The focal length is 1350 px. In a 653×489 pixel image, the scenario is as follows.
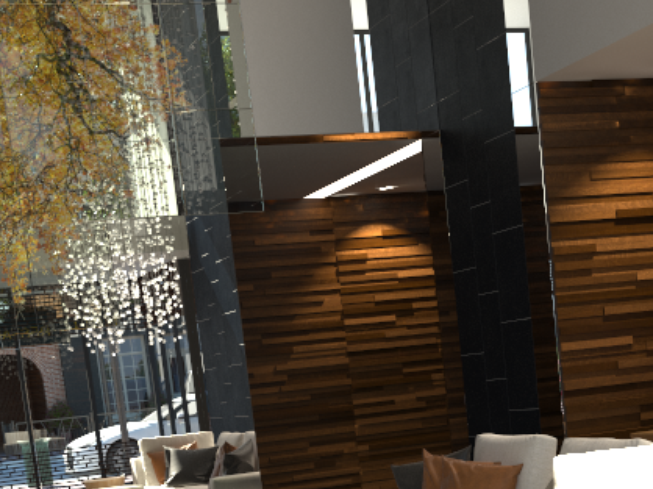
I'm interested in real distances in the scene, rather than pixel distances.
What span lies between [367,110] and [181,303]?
5.92 feet

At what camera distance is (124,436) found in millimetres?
8542

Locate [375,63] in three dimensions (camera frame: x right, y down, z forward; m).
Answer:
(0.33, -1.14, 9.41)

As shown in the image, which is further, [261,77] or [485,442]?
[261,77]

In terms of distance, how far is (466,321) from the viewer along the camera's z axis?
30.4 feet

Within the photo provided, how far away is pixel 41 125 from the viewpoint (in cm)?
771

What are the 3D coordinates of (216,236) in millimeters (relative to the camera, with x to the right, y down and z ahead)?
(-696, -33, 8903)

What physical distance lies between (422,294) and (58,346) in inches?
187

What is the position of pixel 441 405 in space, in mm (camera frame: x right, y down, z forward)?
(1053, 1447, 12450)

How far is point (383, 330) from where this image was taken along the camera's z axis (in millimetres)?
12349

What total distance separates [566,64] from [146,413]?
10.7 ft

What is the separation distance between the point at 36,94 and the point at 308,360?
490 cm

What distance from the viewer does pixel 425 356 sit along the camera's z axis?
1243cm

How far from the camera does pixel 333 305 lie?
12.2 metres

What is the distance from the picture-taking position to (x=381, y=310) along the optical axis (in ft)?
40.5

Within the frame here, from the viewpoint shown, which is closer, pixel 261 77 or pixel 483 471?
pixel 483 471

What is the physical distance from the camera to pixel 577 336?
320 inches

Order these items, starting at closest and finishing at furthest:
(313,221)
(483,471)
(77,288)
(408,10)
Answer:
(483,471), (77,288), (408,10), (313,221)

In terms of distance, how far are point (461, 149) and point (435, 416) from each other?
12.7 feet

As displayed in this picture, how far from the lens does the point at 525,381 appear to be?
27.9 feet

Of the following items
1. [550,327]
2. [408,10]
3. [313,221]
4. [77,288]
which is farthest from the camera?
[313,221]

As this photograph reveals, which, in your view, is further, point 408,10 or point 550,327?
point 408,10

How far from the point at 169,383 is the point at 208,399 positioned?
0.88ft
